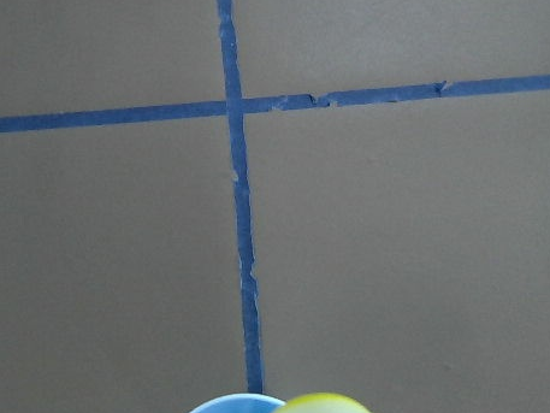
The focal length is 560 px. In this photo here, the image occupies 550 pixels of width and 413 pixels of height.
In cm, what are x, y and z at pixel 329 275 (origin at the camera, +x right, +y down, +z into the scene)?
(3.1, 4.0, 32.2)

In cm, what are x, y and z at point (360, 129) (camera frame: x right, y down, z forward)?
(5.2, -4.7, 34.2)

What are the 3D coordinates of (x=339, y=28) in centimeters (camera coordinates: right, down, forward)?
(4.2, -11.4, 35.6)

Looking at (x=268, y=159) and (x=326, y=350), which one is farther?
(x=268, y=159)

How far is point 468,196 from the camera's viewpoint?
1.098 ft

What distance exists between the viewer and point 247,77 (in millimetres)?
347

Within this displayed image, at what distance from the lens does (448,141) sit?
0.342 metres

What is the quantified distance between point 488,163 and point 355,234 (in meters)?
0.093

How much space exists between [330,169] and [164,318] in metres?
0.131

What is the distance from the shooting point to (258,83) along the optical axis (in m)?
0.346

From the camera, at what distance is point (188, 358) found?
0.310 meters

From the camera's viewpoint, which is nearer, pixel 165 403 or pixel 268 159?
pixel 165 403

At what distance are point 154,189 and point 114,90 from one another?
6.8cm

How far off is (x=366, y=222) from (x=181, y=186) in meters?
0.112

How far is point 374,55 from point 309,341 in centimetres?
18.1

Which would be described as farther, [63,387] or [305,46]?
[305,46]

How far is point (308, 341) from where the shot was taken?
31.4 cm

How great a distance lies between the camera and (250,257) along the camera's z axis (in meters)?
0.323

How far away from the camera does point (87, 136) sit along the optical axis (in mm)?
336

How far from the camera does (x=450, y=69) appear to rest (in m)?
0.352

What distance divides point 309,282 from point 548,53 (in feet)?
0.695
